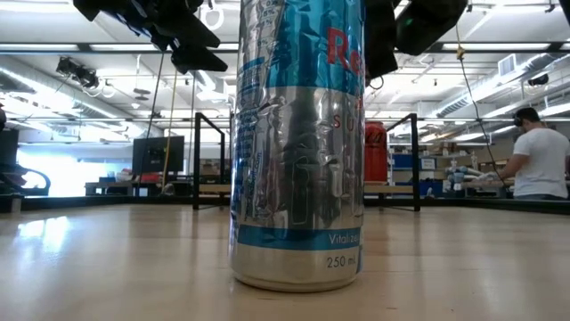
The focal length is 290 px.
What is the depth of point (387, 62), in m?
0.351
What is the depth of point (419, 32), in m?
0.330
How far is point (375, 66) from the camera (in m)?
0.357
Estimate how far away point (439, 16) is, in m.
0.311
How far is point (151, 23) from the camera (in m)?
0.397
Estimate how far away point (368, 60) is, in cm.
35.2
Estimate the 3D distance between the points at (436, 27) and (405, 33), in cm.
3.3
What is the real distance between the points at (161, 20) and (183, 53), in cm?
10.6
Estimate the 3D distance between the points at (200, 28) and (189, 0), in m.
0.096
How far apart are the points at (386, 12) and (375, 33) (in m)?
0.021
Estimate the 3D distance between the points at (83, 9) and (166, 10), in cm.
15.3
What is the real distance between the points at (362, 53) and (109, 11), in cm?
35.8
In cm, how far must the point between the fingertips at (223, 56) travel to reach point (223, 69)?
3.3
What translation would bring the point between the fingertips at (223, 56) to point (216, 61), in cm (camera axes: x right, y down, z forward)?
-1.7, -0.3, 3.2
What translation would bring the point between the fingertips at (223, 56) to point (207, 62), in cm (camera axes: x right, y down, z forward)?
-3.2, -0.2, 3.3
